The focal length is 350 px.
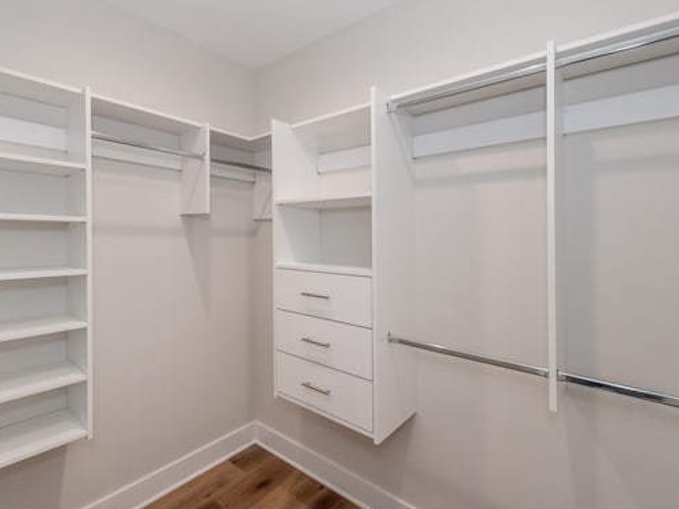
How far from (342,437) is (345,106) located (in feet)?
6.20

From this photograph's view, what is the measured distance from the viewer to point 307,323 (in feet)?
5.62

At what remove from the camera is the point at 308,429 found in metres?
2.22

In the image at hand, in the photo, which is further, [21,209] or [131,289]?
[131,289]

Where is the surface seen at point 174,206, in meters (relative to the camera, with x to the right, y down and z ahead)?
(-0.97, -0.28, 1.97)

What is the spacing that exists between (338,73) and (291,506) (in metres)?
2.41

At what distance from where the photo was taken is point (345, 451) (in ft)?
6.76

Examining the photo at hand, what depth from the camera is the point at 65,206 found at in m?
1.53

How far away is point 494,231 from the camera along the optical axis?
1.54 m

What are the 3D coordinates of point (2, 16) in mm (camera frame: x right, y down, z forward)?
(-1428, -1005, 1319)

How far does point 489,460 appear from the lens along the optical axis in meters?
1.60

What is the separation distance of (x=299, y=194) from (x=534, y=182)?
1081mm

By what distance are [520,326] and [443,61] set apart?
1.21m

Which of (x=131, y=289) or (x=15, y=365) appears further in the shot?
(x=131, y=289)

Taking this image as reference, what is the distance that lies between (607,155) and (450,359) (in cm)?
100

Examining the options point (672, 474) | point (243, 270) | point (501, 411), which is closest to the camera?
point (672, 474)

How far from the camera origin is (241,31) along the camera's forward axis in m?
1.97

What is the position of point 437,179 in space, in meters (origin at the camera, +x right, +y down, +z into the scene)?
(0.44, -0.35, 1.67)

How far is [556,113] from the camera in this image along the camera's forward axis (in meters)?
1.17

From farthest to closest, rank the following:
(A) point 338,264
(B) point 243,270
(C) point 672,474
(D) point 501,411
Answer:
(B) point 243,270 → (A) point 338,264 → (D) point 501,411 → (C) point 672,474

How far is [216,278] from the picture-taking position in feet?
7.31

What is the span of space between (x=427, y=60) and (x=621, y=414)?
1.61m
